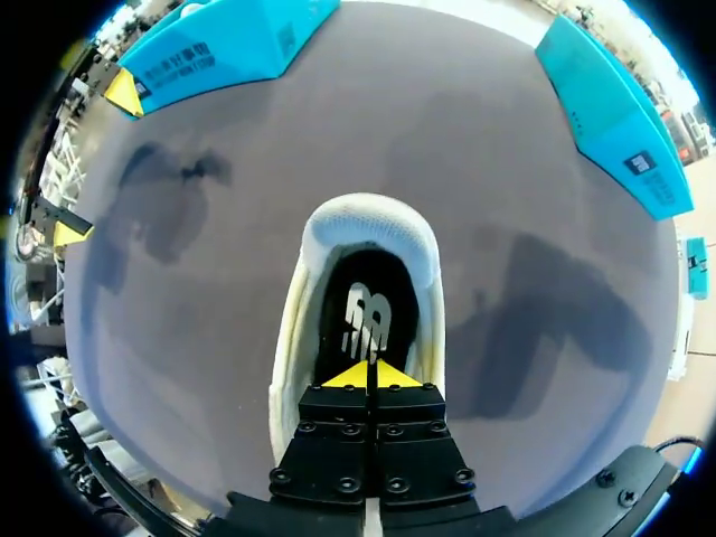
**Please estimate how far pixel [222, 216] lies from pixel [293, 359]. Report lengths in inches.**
~6.5 inches

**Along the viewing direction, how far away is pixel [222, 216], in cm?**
18.1 centimeters from the camera.

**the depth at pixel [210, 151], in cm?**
18.4 centimeters or so.

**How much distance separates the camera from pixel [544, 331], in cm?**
18.4 centimeters, roughly.

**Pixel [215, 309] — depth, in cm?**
17.5 centimeters.

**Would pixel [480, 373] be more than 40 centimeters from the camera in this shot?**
no

